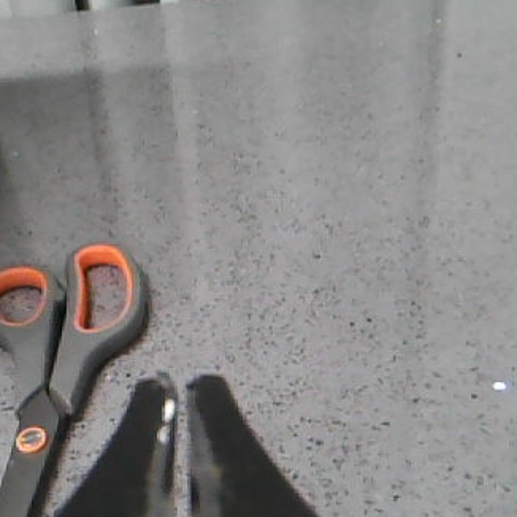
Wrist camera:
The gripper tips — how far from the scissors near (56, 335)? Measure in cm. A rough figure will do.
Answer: 21 centimetres
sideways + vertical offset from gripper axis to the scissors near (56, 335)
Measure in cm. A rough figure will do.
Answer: left: 5 centimetres / down: 9 centimetres
